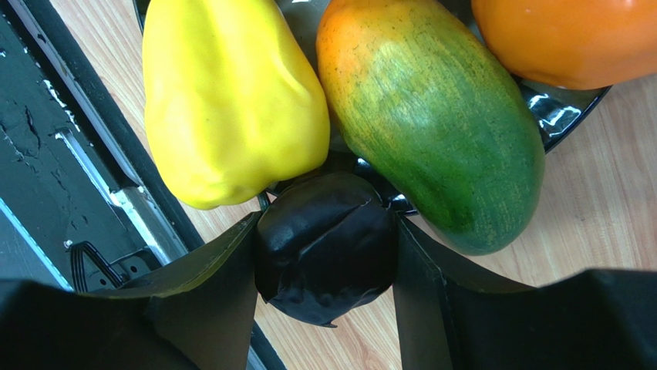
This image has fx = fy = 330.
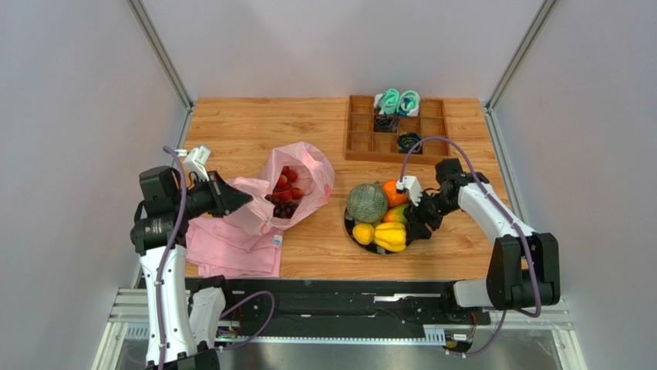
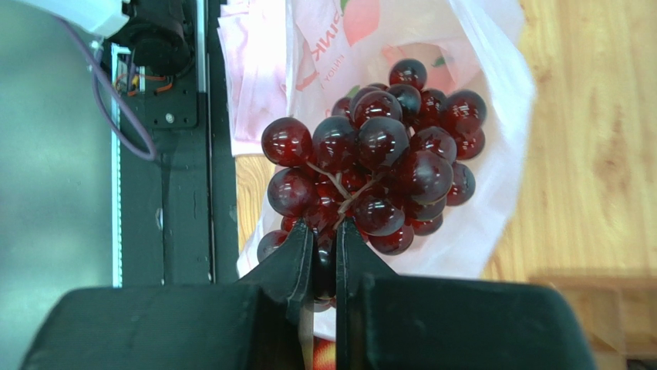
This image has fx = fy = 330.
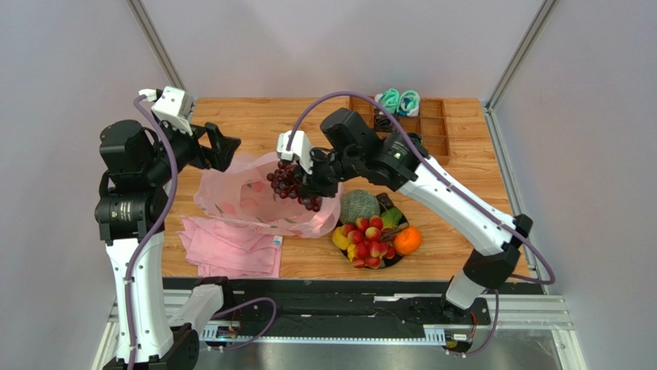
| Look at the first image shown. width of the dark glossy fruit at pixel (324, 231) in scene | 5.6 cm |
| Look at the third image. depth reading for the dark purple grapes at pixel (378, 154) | 12.2 cm |
